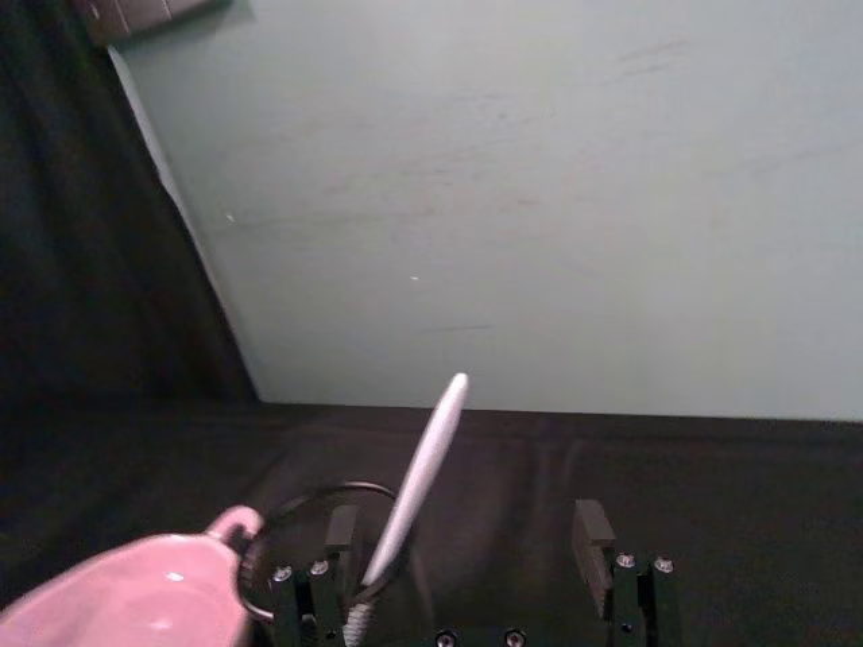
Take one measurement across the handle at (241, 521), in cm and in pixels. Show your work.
Physical span ≈ 3.0 cm
Edges: (220, 540), (254, 510)
Apparent span = sqrt((254 - 220)^2 + (540 - 510)^2) = 45 px
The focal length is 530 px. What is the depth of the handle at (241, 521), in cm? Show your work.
Depth = focal length * physical span / apparent span = 530 * 3.0 / 45 = 35.3 cm
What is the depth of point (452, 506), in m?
0.415
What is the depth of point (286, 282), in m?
0.948
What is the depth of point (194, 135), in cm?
88.3
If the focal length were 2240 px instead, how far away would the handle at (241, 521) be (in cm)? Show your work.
Depth = focal length * physical span / apparent span = 2240 * 3.0 / 45 = 149.3 cm
